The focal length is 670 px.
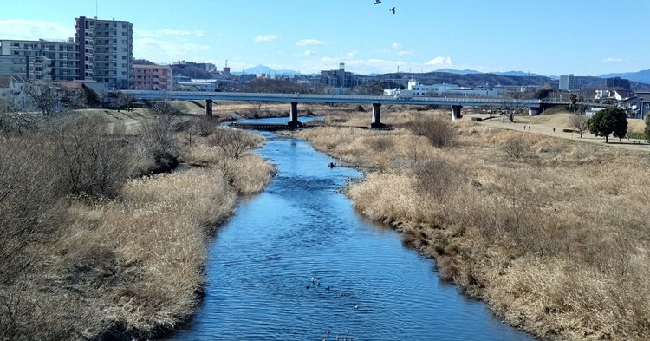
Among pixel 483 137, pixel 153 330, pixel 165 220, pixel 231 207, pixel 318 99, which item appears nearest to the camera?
pixel 153 330

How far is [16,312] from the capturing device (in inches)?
379

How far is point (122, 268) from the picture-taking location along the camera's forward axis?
51.4 feet

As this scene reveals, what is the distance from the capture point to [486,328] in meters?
14.5

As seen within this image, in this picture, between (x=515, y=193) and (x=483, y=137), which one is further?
(x=483, y=137)

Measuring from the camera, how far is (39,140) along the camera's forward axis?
21818 millimetres

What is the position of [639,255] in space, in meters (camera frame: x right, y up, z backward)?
(7.68, -2.08, -16.48)

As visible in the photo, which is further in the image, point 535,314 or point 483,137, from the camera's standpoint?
point 483,137

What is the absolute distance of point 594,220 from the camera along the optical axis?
21370mm

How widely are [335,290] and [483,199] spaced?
903 cm

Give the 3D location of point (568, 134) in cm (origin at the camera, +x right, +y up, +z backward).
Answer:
(1977, 296, -5476)

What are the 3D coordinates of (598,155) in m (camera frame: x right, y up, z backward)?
(15.96, 0.86, -39.32)

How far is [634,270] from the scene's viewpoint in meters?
14.0

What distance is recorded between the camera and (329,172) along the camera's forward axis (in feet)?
128

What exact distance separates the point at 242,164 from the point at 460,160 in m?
12.6

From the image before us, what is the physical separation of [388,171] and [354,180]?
78.0 inches

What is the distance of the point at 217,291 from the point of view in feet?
53.5

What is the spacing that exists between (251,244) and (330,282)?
4.52m

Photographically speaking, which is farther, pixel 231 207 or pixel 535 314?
pixel 231 207

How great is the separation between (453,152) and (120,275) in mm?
32327

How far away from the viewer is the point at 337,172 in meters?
39.3

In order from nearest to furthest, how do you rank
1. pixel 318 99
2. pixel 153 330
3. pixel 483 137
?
pixel 153 330 → pixel 483 137 → pixel 318 99

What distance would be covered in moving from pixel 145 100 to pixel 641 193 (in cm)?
6165
